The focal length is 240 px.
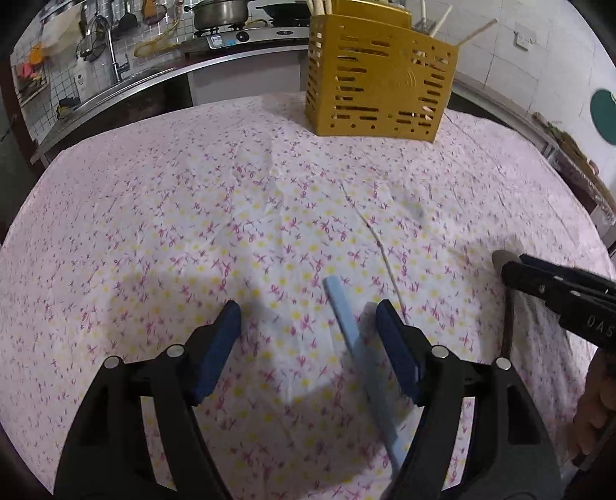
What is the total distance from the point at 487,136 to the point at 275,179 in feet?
1.231

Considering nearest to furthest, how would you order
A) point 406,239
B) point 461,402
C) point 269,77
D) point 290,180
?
1. point 461,402
2. point 406,239
3. point 290,180
4. point 269,77

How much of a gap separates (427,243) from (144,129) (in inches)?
14.22

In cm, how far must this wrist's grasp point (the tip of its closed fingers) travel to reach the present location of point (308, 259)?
2.8

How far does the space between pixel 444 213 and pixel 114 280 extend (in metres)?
0.247

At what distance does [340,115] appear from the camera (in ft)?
0.694

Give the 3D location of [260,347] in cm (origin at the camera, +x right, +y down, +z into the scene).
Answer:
(-2.3, 5.0, 10.6)

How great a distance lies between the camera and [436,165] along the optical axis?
211 mm

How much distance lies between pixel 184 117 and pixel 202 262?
0.242 meters

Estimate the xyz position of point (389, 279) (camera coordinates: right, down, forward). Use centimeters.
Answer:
(4.7, 1.9, 13.1)

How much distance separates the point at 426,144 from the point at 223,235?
0.245 m

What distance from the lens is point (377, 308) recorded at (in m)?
0.114

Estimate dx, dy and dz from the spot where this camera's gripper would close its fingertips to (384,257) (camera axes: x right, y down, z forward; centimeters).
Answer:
(4.7, -2.8, 0.9)

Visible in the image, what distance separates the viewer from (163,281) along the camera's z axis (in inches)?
4.79

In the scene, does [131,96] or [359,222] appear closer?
[359,222]

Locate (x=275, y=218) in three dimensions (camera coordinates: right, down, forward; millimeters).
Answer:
(-21, -18, 153)

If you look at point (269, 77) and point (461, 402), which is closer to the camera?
point (461, 402)

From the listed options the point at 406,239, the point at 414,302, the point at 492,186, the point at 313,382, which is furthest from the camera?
the point at 492,186

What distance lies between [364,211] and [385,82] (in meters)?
0.142

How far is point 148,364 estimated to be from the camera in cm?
6.5

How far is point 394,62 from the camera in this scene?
0.165 m

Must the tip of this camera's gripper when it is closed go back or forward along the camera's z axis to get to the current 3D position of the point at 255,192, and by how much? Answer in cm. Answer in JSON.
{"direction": "forward", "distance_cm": 3.5}

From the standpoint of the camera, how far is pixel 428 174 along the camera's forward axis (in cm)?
19.8

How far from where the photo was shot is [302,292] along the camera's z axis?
125 mm

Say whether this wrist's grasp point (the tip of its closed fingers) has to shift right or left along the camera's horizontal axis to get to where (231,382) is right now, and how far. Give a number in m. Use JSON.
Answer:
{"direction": "left", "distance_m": 0.036}

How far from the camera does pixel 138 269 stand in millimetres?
124

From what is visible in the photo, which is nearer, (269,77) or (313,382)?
(313,382)
